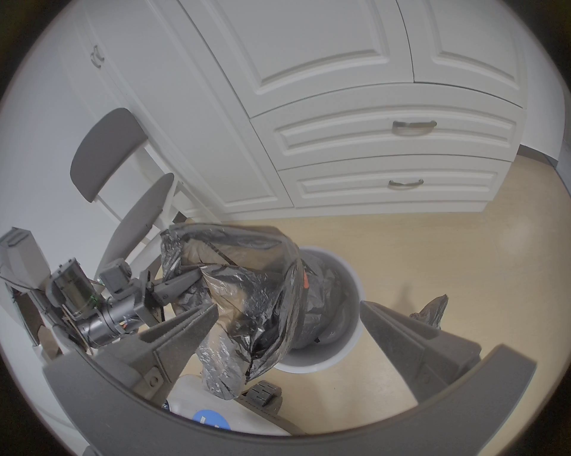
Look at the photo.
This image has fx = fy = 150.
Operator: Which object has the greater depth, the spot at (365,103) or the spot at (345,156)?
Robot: the spot at (345,156)
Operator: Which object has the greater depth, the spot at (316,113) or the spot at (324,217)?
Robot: the spot at (324,217)
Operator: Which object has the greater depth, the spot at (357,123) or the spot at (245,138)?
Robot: the spot at (245,138)
